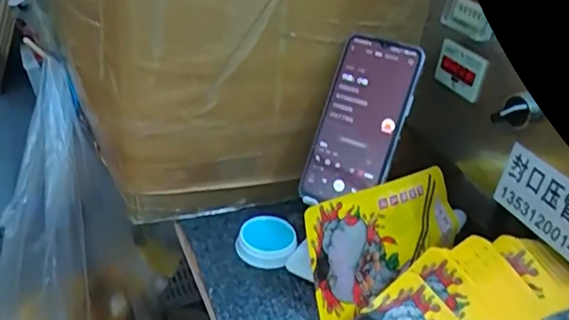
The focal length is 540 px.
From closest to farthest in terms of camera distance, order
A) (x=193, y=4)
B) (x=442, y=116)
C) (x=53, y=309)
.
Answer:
1. (x=193, y=4)
2. (x=442, y=116)
3. (x=53, y=309)

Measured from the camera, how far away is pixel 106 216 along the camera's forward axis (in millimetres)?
744

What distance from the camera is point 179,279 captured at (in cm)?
124.4

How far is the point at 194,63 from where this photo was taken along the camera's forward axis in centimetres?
48.1

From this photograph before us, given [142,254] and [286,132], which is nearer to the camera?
[286,132]

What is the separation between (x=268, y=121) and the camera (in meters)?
0.528

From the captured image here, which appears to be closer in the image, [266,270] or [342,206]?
[342,206]

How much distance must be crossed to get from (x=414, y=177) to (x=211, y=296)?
0.219 m

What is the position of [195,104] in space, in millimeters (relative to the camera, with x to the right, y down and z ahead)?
(-84, -52, 504)

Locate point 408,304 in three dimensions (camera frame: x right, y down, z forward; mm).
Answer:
(100, 116, 433)

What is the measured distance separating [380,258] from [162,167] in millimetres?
230

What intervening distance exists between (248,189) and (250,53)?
0.520 feet

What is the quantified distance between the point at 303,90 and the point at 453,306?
23.6 cm

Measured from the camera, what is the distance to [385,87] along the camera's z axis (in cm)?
48.3

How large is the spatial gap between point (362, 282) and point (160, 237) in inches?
17.19

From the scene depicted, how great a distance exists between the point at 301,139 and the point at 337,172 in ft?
0.221

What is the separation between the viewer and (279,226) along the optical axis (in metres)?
0.545

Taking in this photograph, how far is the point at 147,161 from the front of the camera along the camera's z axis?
1.748 feet

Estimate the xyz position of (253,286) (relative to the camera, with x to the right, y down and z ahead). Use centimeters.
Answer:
(-2.9, 11.9, 50.6)

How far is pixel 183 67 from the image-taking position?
483 millimetres

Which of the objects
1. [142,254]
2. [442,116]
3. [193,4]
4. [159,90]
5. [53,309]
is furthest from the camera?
[142,254]

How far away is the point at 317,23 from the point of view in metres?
0.486

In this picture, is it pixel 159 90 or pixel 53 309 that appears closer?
pixel 159 90
